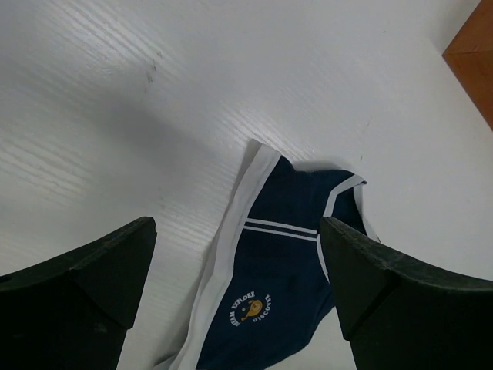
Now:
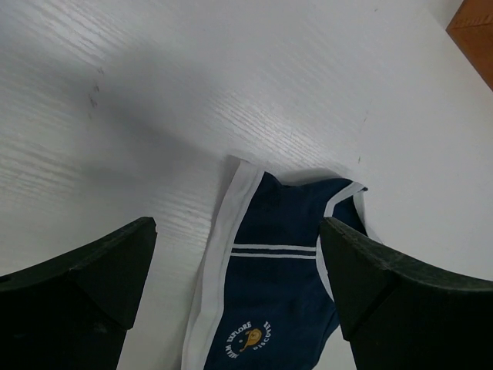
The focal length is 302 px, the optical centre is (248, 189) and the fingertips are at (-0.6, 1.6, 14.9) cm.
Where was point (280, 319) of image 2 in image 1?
[280, 294]
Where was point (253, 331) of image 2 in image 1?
[255, 302]
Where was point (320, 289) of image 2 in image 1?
[317, 269]
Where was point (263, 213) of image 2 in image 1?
[276, 193]
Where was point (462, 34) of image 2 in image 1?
[455, 59]
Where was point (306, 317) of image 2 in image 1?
[303, 295]
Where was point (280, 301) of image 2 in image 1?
[281, 275]
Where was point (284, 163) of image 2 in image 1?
[297, 152]
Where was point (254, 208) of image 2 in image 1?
[268, 188]
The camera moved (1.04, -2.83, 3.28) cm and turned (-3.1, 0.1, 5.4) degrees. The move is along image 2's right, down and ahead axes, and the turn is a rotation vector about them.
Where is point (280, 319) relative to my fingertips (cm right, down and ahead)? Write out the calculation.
Match in image 1: (280, 294)
Lens distortion: small
With the camera's turn undone = (280, 294) rotated by (3.1, -0.1, -5.4) degrees = (288, 273)
Shift in y = 273 - 319 = -46 px
Pixels from centre = 273 - 189 = 84 px
Depth = (focal length · move down - pixels from centre · move ahead) / shift = (302 · (-2.83) - 84 · 3.28) / (-46) = (-854.66 - 275.52) / (-46) = -1130.18 / (-46) = 24.6 cm
Right of the camera = (x - centre x) · depth / focal length = (280 - 248) · 24.6 / 302 = 2.6 cm
Down from the camera = (y - centre y) · depth / focal length = (319 - 189) · 24.6 / 302 = 10.6 cm
From the fingertips = (right, down, depth) - fingertips = (2.6, 10.6, 24.6) - (-0.6, 1.6, 14.9) = (3.2, 9.0, 9.7) cm
Would the fingertips close on that exact spot? no
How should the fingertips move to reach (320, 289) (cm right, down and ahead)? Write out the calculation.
Match in image 1: (317, 269)
Lens distortion: small
With the camera's turn undone = (317, 269) rotated by (3.1, -0.1, -5.4) degrees = (322, 245)
Shift in y = 245 - 289 = -44 px
Pixels from centre = 245 - 189 = 56 px
Depth = (focal length · move down - pixels from centre · move ahead) / shift = (302 · (-2.83) - 56 · 3.28) / (-44) = (-854.66 - 183.68) / (-44) = -1038.34 / (-44) = 23.6 cm
Right of the camera = (x - centre x) · depth / focal length = (320 - 248) · 23.6 / 302 = 5.6 cm
Down from the camera = (y - centre y) · depth / focal length = (289 - 189) · 23.6 / 302 = 7.8 cm
From the fingertips = (right, down, depth) - fingertips = (5.6, 7.8, 23.6) - (-0.6, 1.6, 14.9) = (6.2, 6.2, 8.7) cm
Would the fingertips close on that exact spot? no
